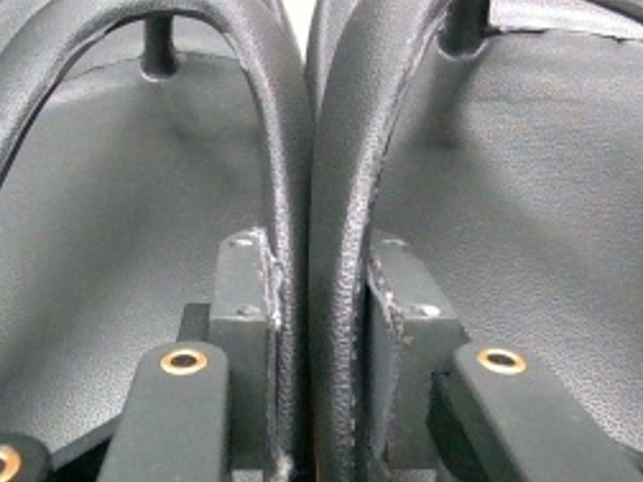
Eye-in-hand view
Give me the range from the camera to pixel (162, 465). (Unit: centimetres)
Depth: 5.4 cm.
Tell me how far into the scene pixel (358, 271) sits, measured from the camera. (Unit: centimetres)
The depth is 8.7 cm.
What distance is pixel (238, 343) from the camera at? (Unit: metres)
Depth: 0.076 m.
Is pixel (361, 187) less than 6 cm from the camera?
no
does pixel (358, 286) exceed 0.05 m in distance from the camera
yes
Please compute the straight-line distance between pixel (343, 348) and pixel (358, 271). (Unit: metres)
I get 0.012 m.
